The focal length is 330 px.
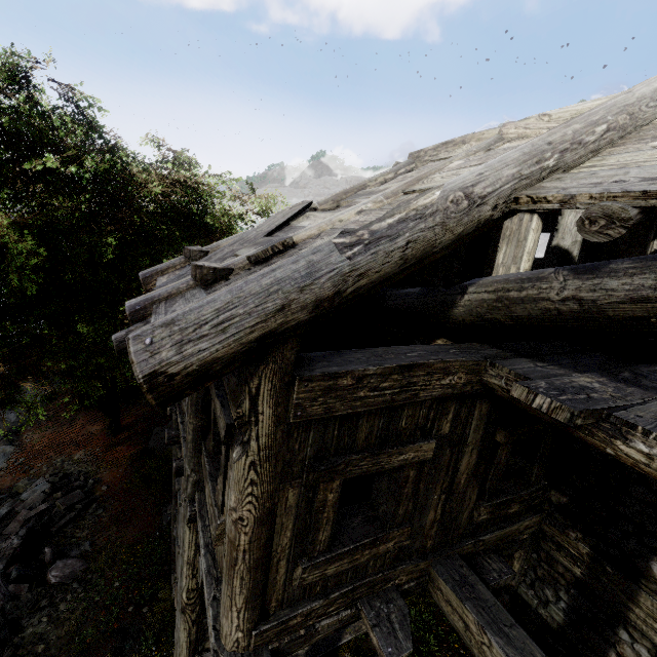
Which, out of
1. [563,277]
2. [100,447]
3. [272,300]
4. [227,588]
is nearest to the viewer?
[272,300]

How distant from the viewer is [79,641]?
23.1 ft

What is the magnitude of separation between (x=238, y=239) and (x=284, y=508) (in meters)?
4.23

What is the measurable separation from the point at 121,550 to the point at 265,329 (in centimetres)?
1070

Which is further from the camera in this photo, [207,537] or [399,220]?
[207,537]

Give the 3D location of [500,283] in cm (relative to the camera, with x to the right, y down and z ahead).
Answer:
(165, -43, 315)

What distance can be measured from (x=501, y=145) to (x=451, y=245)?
148 inches

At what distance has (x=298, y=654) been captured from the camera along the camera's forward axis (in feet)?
20.0

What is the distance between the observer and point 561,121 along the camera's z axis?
4.69m

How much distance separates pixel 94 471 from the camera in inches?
496

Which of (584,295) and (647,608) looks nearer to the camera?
(584,295)

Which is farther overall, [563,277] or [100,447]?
[100,447]

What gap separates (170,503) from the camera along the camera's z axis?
1079 cm

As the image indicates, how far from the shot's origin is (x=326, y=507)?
120 inches

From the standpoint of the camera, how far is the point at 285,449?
2.67 meters

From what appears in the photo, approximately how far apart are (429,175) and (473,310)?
2.66m

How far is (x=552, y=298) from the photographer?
2.68 metres

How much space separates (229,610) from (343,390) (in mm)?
2350

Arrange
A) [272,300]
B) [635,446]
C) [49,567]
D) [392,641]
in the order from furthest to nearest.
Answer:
[49,567], [392,641], [635,446], [272,300]

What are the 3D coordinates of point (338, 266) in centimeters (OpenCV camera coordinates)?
(7, -43, 227)

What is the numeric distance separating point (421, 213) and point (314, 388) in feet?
5.14

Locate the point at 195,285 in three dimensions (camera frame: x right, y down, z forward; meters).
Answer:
(-1.62, -0.52, 3.99)

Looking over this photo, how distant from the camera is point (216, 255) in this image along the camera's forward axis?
5145mm
